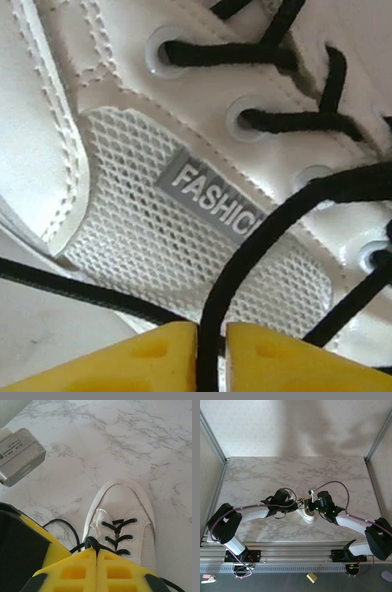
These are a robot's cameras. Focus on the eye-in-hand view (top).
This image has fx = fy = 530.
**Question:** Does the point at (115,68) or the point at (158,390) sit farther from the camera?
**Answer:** The point at (115,68)

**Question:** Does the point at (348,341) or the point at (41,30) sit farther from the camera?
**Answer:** The point at (348,341)

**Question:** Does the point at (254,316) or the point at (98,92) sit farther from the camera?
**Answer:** The point at (254,316)

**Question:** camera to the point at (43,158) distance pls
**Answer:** 3.8 inches

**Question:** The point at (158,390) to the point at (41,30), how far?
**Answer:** 2.3 inches

